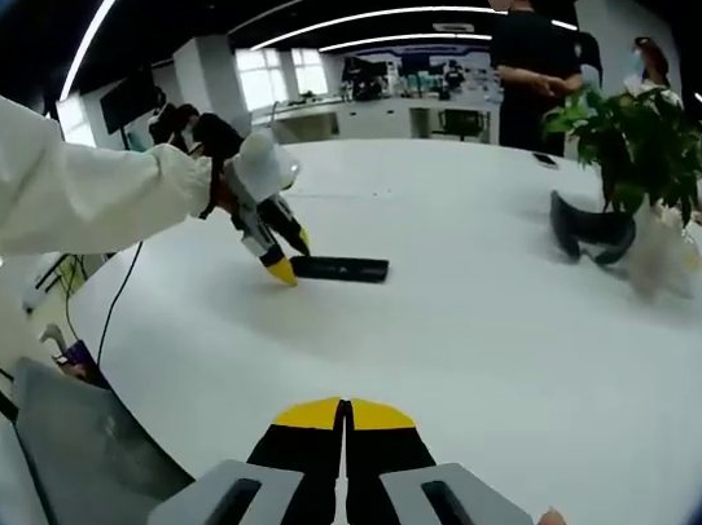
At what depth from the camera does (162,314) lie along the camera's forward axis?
36.3cm

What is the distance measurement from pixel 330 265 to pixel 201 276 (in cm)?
24.3

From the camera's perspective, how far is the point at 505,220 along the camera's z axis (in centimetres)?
44.8

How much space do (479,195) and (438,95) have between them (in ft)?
10.19

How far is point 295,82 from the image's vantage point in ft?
13.68

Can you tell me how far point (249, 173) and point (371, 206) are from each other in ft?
1.03

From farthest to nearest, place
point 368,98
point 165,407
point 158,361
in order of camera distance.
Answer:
1. point 368,98
2. point 158,361
3. point 165,407

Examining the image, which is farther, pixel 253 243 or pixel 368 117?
pixel 368 117

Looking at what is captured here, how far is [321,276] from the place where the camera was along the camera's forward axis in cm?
38.5

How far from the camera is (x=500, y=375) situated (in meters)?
0.23

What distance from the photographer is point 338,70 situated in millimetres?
4466

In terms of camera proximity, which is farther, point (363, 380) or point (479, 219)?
point (479, 219)

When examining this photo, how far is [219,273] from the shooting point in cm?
43.4

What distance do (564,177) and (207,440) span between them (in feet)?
3.20

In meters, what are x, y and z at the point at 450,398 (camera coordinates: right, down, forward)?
(0.094, 0.127, 0.221)

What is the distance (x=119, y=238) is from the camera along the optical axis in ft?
0.78

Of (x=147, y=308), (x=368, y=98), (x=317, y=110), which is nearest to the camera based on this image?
(x=147, y=308)

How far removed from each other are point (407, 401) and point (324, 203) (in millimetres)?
458

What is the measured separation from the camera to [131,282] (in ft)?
1.51

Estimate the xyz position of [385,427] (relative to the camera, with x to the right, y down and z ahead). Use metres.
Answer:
(0.012, 0.055, 0.079)

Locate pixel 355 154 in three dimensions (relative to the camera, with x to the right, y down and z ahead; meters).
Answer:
(0.018, -0.373, 0.892)

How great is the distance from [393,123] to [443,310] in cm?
254.7

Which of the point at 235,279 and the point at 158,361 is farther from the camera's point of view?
the point at 235,279
